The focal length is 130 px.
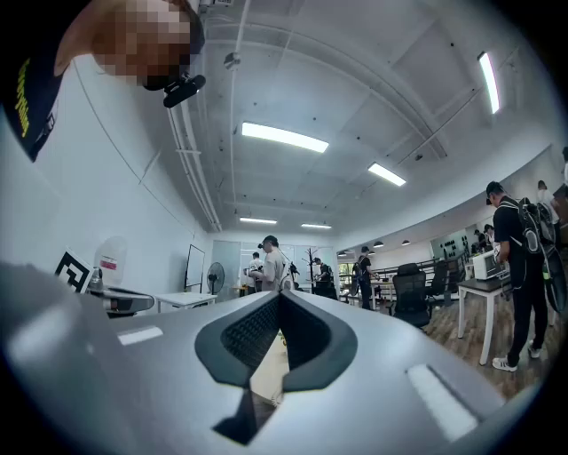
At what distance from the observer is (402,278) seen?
4.945 ft

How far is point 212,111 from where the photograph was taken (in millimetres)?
1761

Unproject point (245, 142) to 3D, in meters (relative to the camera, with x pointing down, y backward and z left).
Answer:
(-1.750, -2.517, 0.799)

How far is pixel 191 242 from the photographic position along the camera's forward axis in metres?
3.196

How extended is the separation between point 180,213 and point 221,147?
174.0 centimetres

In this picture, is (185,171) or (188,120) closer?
(188,120)

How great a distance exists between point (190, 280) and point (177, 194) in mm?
1864

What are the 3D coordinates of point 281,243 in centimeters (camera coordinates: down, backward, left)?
(72.6, -545.0, 5.9)

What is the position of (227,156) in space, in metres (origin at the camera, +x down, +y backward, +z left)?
(-1.622, -2.839, 1.315)

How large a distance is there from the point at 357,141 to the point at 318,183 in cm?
166.7

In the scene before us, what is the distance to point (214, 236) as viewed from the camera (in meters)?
4.767

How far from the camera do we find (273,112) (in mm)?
1906

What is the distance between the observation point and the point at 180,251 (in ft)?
8.525

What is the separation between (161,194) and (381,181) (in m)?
5.564

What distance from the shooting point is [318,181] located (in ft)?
12.424

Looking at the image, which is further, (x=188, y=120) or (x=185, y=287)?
(x=185, y=287)

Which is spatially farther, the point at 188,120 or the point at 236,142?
the point at 236,142

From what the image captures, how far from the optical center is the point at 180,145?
1.471m

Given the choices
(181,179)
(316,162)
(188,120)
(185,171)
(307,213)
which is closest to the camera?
(188,120)

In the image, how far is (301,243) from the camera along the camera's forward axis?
565.8 cm

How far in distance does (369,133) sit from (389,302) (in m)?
4.547

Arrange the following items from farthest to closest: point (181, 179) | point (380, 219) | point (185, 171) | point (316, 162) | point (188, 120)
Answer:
point (380, 219) > point (316, 162) > point (181, 179) > point (185, 171) > point (188, 120)

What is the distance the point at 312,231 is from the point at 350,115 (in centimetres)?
472.3
